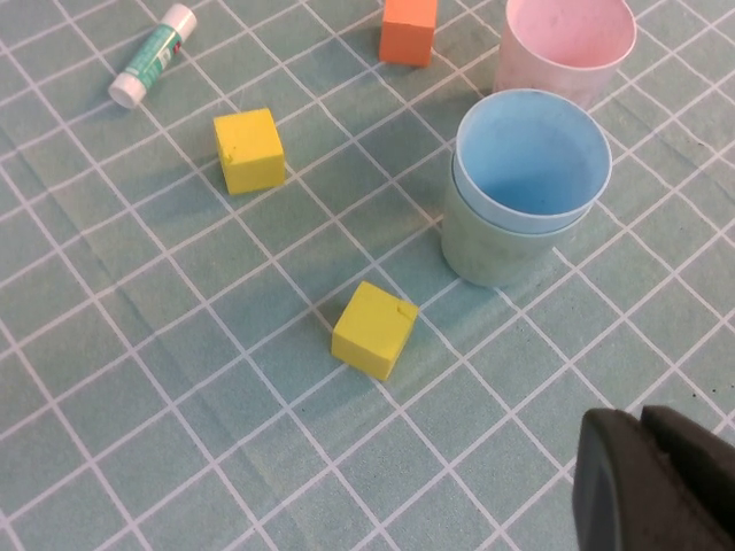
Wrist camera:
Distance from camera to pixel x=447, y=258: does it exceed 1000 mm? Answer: no
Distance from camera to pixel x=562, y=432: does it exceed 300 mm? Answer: yes
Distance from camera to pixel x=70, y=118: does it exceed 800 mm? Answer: no
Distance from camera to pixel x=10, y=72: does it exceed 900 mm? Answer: no
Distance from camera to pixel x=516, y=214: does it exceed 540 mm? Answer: no
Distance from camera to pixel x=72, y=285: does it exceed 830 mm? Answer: no
